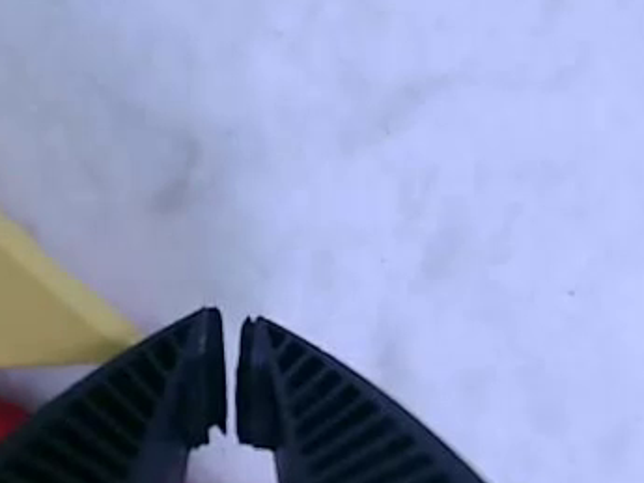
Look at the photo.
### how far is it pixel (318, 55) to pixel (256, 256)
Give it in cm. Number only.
3.3

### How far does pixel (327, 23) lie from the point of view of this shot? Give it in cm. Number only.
12.9

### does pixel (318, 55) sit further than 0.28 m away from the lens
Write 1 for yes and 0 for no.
0

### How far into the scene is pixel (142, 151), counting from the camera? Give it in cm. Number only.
13.0

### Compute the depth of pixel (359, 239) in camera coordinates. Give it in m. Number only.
0.135

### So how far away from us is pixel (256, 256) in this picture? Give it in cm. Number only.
13.4

